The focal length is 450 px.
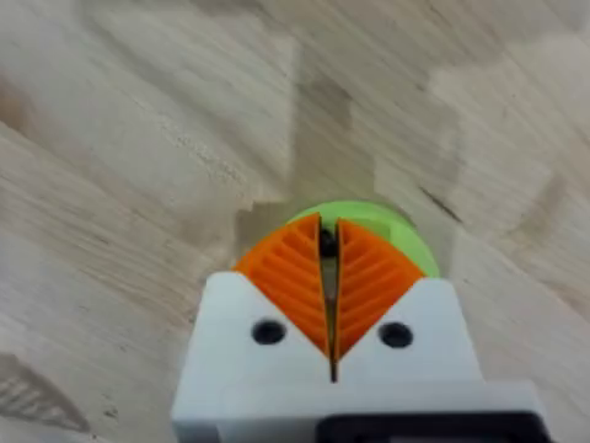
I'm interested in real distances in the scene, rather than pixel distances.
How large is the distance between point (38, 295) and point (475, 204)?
0.733ft

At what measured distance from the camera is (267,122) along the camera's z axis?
0.660 ft

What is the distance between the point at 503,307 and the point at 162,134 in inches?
7.59

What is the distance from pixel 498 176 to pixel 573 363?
127mm

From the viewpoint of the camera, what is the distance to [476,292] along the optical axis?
0.232 metres

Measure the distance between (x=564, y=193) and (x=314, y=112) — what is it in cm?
12.8

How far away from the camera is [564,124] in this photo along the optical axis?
0.199 metres

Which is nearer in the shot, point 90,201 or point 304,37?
point 304,37

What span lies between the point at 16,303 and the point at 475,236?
0.235m

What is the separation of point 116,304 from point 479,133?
0.199 meters

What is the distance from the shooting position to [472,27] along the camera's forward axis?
185 mm

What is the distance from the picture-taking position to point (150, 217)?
0.219 metres

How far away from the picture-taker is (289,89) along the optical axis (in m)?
0.196

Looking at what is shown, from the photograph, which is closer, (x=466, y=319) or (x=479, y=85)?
(x=479, y=85)

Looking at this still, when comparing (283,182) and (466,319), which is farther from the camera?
(466,319)

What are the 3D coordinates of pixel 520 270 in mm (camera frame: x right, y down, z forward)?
(117, 25, 227)

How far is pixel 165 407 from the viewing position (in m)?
0.264

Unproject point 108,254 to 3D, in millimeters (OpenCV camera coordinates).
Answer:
(-91, 16, 227)

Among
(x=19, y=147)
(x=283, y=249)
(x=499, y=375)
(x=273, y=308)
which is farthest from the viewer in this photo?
(x=499, y=375)

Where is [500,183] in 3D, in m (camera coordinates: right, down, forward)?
(0.099, -0.018, 0.210)

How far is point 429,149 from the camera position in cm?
20.4

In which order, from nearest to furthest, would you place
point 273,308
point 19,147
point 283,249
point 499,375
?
point 273,308, point 283,249, point 19,147, point 499,375

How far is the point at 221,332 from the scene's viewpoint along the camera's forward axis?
145 millimetres
